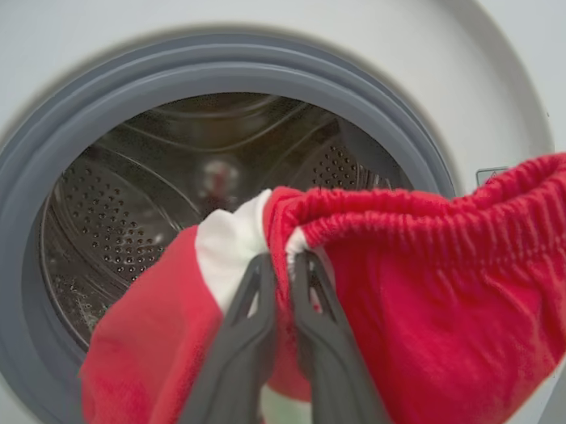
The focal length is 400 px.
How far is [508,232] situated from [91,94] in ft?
0.643

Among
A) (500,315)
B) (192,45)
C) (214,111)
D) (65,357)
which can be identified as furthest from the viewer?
(214,111)

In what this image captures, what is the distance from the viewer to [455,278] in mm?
97

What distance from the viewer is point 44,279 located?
0.298 meters

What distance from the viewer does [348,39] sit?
219 mm

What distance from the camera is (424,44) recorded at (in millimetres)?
229

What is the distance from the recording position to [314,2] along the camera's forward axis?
0.682ft

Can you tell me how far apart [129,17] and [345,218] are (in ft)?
0.532

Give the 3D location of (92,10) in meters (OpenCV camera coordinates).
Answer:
(-0.092, -0.098, 0.188)

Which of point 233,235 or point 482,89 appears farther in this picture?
point 482,89

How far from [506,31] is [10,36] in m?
0.266

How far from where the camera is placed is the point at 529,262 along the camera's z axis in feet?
0.308

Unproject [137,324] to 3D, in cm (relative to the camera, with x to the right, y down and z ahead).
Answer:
(-4.3, 3.3, 12.0)

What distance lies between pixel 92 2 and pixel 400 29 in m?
0.164

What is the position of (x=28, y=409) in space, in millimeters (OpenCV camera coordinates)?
(-164, 128, 260)

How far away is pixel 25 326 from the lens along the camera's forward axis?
0.785 ft

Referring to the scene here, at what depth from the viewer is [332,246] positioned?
0.346ft

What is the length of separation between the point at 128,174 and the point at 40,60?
362mm

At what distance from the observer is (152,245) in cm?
58.7

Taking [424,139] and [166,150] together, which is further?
[166,150]

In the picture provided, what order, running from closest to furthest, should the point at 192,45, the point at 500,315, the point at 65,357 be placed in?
1. the point at 500,315
2. the point at 192,45
3. the point at 65,357

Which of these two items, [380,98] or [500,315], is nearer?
[500,315]

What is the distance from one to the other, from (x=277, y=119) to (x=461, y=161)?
11.84 inches
